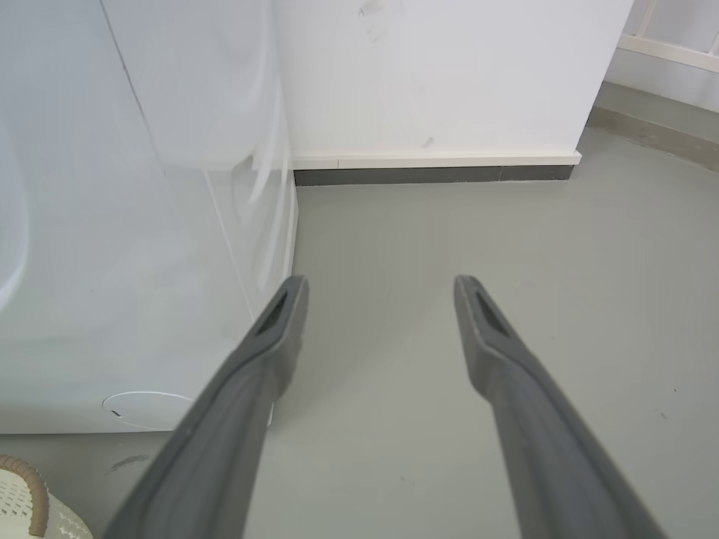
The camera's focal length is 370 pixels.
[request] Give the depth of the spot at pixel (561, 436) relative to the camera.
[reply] Approximately 63 mm.
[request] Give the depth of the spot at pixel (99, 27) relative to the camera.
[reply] Approximately 157 mm.
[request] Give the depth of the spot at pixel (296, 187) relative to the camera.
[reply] Approximately 896 mm.
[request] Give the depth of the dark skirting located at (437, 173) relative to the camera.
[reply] Approximately 879 mm.
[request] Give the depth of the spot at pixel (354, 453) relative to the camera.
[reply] Approximately 460 mm.
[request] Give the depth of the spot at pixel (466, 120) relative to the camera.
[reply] Approximately 796 mm.
